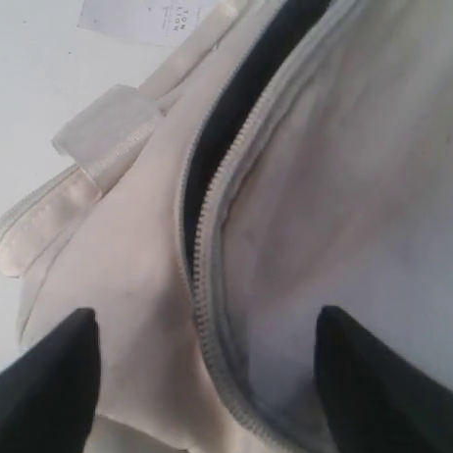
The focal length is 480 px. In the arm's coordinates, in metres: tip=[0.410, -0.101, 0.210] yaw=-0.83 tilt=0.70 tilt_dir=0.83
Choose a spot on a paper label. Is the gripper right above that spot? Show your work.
Paper label: at (148, 22)
Spot straight below the gripper: (226, 366)
Gap right in the image ~ -0.061 m
Gap up in the image ~ 0.270 m
Image right, in the arm's axes = (cos(yaw), sin(yaw)) = (cos(-0.83), sin(-0.83)) = (0.675, -0.738)
Image up, in the arm's axes = (-sin(yaw), cos(yaw)) = (0.738, 0.675)
Move = gap right * image right + gap up * image up = -0.061 * (0.675, -0.738) + 0.270 * (0.738, 0.675) = (0.158, 0.227) m
Target = tip + move = (0.410, -0.101) + (0.158, 0.227) = (0.568, 0.126) m
Length of the move = sqrt(0.158**2 + 0.227**2) = 0.277 m
Lined up (within 0.02 m)? 0.277 >= 0.02, so no
